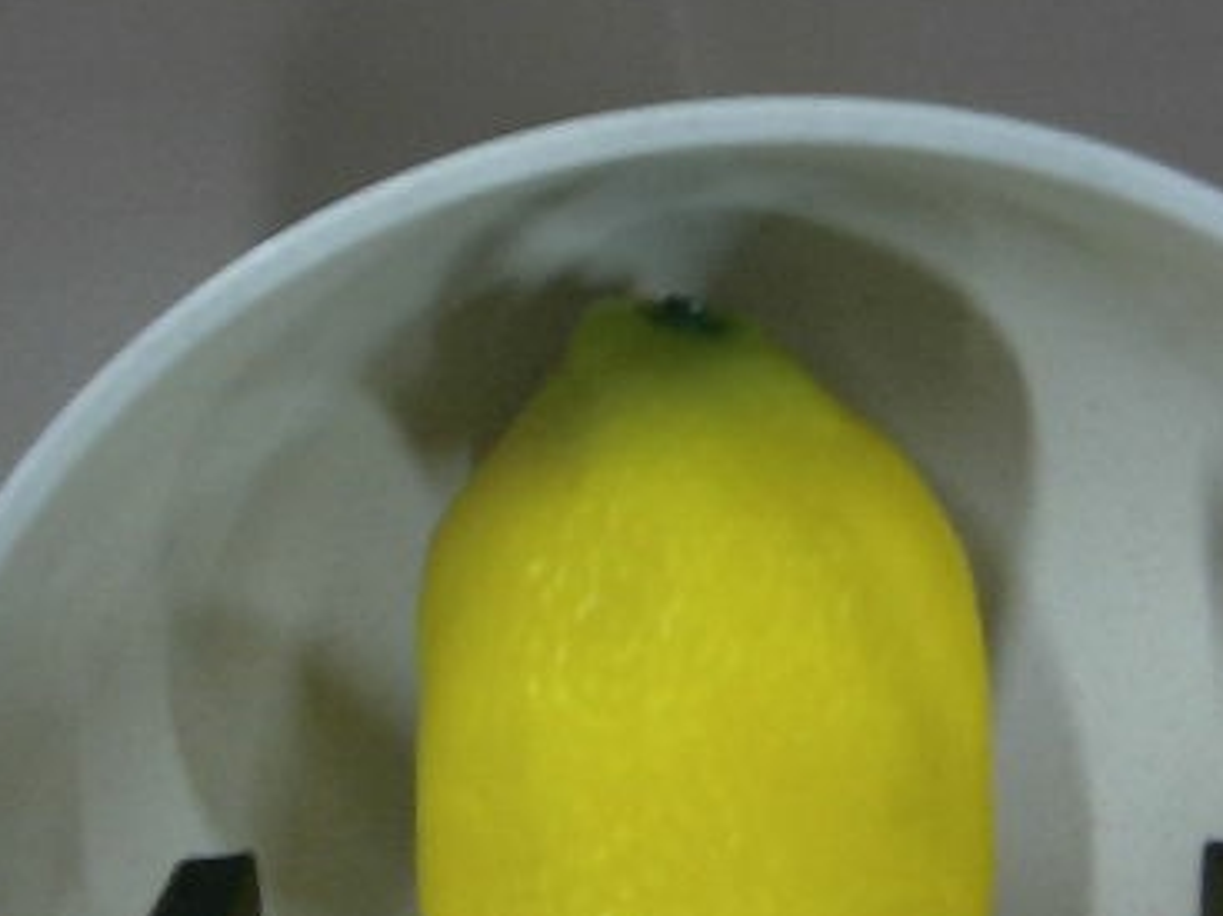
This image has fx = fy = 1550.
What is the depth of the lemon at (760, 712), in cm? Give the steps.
Actual size ≈ 5.7 cm
Edge pixels: (421, 712), (988, 712)
Apparent size = 988 − 421 = 567 px
Distance from the camera = focal length × actual size ÷ apparent size = 1550 × 5.7 ÷ 567 = 15.6 cm
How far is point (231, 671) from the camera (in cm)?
18.1
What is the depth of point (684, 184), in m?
0.186
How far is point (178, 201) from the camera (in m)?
0.188
